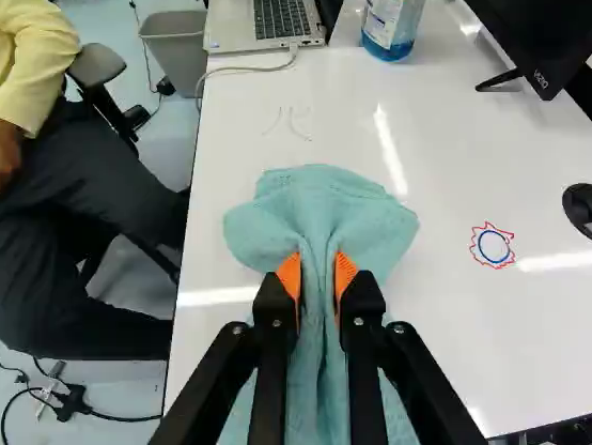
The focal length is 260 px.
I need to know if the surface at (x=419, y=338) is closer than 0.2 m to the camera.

Yep

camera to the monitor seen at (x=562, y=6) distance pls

It's 0.272 m away.

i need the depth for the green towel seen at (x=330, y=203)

It's roughly 0.203 m from the lens.

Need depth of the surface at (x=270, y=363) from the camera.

Around 0.109 m.

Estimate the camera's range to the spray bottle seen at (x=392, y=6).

The spray bottle seen at (x=392, y=6) sits about 0.371 m away.

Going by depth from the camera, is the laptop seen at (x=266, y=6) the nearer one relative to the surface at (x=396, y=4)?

Nope

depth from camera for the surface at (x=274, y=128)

The camera is 0.379 m from the surface at (x=274, y=128).

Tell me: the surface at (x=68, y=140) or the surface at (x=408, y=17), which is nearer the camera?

That would be the surface at (x=408, y=17).

